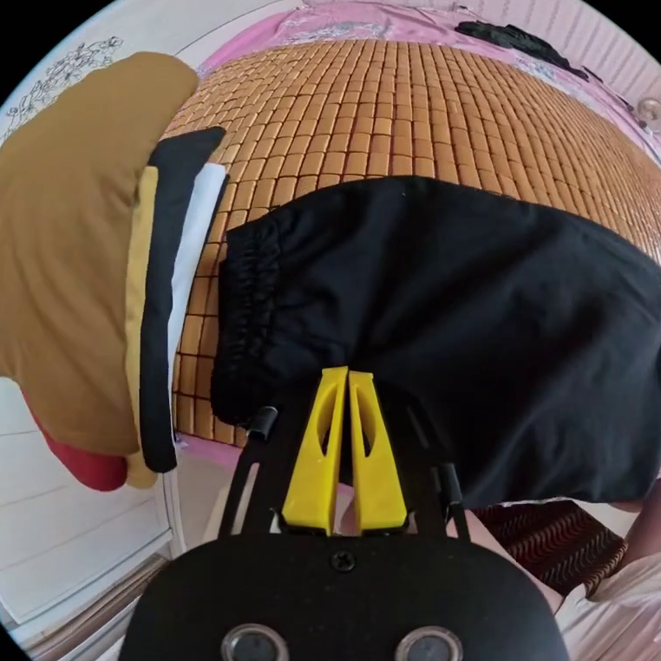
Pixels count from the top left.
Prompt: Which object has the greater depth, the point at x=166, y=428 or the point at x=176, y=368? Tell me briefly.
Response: Looks like the point at x=176, y=368.

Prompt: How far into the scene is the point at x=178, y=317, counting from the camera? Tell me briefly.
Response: About 229 mm.

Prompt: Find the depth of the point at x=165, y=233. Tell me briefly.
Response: Roughly 175 mm.

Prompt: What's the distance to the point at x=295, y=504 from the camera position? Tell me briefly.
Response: Around 57 mm.

